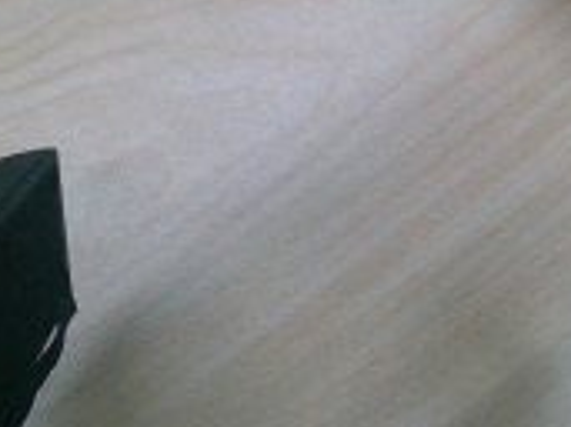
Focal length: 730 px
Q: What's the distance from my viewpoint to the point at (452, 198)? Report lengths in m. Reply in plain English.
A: The point at (452, 198) has a depth from the camera of 0.125 m.
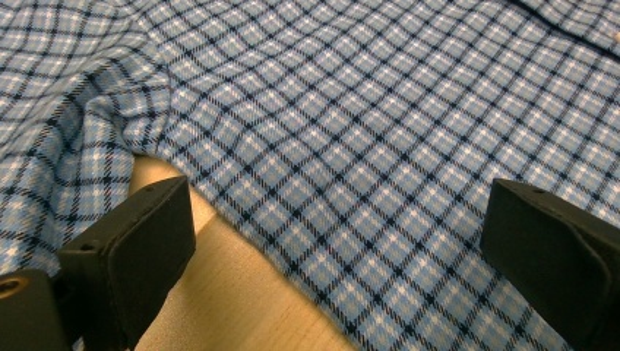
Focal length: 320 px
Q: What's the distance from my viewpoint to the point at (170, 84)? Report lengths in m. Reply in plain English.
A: The point at (170, 84) has a depth from the camera of 0.116 m.
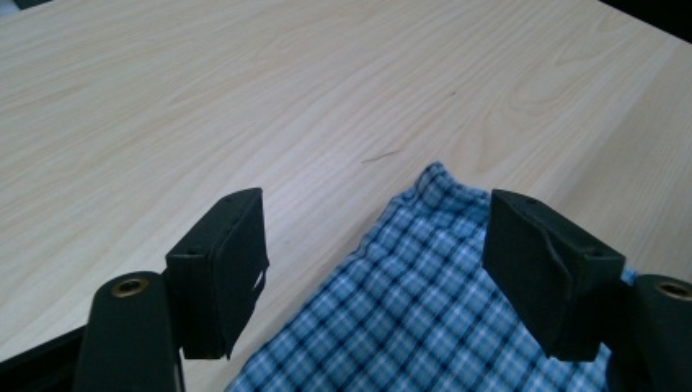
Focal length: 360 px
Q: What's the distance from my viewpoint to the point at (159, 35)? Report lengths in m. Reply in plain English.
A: The point at (159, 35) has a depth from the camera of 0.291 m.
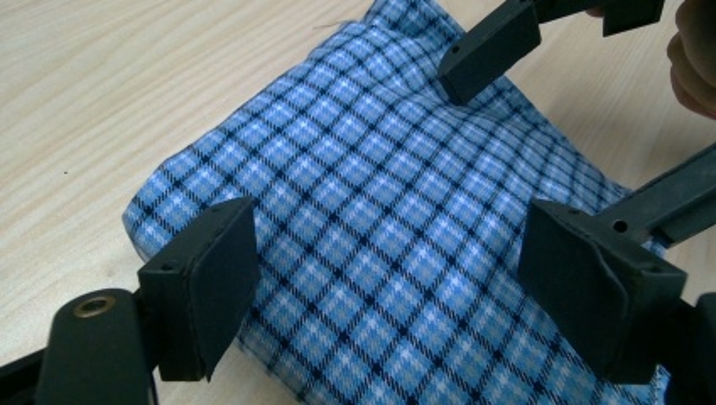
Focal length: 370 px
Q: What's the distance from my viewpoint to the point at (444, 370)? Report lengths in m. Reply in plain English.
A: The point at (444, 370) has a depth from the camera of 0.091 m.
